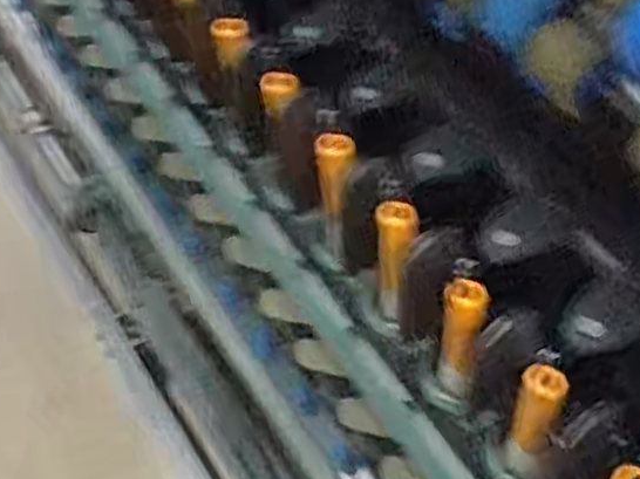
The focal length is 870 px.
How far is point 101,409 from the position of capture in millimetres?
1496

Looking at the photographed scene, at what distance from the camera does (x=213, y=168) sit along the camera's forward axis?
0.711 meters

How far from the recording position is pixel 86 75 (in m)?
1.066

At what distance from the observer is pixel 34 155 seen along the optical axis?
67.94 inches

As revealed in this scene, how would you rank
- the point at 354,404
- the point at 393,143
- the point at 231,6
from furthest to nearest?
the point at 354,404 → the point at 231,6 → the point at 393,143

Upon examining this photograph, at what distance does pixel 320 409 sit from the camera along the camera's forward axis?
822 mm

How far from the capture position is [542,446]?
19.77 inches

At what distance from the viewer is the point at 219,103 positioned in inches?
28.49

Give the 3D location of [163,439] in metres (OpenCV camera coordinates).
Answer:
(-0.255, 0.329, 1.445)

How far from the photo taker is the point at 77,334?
150.4 centimetres

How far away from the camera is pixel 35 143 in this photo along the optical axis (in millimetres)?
1710

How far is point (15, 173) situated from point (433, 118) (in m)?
1.436

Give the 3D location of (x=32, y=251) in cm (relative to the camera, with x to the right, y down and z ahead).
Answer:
(-59.4, 2.5, 186.1)

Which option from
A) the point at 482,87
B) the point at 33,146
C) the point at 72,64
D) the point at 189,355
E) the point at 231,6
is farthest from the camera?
the point at 33,146

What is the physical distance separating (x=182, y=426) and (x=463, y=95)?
105.0 cm

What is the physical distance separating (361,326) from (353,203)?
0.097 metres

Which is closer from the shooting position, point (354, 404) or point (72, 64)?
point (354, 404)

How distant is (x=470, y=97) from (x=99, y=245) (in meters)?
1.095

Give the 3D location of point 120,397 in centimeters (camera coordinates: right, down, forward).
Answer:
(-33.2, 26.4, 147.9)

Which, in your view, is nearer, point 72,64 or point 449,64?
point 449,64

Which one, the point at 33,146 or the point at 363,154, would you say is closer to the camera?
the point at 363,154

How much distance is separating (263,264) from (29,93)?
929 mm

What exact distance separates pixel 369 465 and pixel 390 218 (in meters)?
0.327
